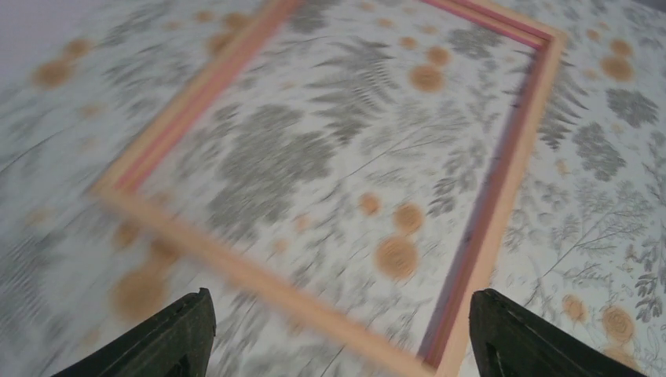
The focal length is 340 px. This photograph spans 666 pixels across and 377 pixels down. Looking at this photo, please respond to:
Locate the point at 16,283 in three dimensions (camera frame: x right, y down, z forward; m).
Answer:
(-0.260, 0.078, 0.275)

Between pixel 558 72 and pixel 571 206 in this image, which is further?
pixel 558 72

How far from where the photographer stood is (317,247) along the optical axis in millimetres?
305

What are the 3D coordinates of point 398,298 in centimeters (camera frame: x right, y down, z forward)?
(5.5, 9.5, 29.3)

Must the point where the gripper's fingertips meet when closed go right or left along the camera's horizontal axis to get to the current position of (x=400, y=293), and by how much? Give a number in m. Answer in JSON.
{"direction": "right", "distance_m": 0.056}

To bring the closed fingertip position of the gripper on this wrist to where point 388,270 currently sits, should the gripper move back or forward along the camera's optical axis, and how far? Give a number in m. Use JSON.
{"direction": "forward", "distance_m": 0.206}

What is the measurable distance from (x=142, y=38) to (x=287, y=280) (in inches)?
12.77

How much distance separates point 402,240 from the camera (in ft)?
1.027

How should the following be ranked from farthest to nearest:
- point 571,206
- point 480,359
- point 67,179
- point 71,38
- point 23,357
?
1. point 71,38
2. point 571,206
3. point 67,179
4. point 23,357
5. point 480,359

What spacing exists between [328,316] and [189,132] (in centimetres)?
22.5

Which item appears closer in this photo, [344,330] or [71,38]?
[344,330]

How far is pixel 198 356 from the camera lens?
0.086 meters

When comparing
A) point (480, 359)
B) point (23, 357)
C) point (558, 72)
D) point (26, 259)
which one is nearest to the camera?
point (480, 359)

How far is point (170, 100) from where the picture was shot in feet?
1.173

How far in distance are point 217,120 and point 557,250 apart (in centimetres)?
35.9

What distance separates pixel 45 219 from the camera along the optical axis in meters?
0.298

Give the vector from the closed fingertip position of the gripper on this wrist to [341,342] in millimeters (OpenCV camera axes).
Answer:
(4, 90, 175)

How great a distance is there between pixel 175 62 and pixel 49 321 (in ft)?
0.900

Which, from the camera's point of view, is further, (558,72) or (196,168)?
(558,72)

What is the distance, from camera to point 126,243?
29.4 cm

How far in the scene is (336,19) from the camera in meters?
0.423

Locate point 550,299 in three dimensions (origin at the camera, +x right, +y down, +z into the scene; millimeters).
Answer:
(193, 100, 301)

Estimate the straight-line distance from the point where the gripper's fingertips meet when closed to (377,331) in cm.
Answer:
20.6

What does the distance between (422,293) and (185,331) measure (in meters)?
0.250

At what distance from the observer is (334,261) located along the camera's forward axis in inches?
11.85

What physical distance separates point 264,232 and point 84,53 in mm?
294

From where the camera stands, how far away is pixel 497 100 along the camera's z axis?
389 millimetres
